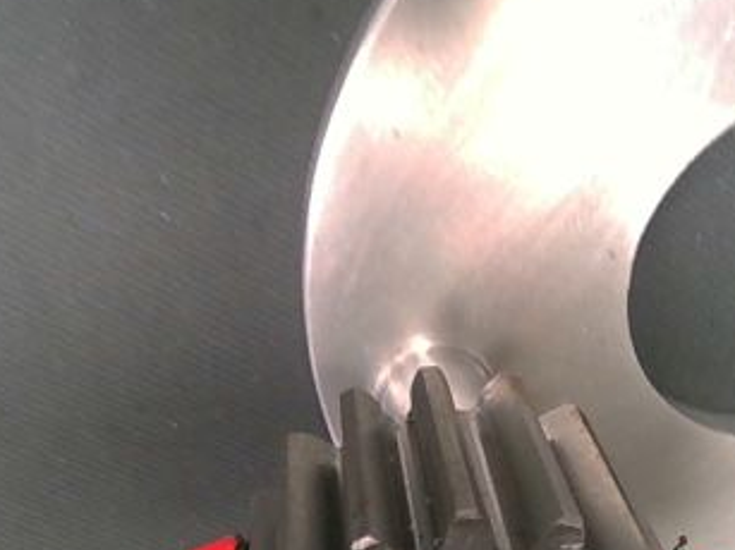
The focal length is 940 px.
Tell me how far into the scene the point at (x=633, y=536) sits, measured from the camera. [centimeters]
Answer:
The point at (x=633, y=536) sits about 7.9 centimeters away.
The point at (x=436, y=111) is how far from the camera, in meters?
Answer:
0.110 meters.
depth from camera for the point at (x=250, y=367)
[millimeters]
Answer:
Roughly 134 millimeters.
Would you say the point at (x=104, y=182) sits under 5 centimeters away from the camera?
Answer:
Nope.
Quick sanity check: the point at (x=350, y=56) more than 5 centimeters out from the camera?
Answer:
Yep.
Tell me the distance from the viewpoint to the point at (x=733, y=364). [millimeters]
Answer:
The camera is 139 millimeters from the point at (x=733, y=364).
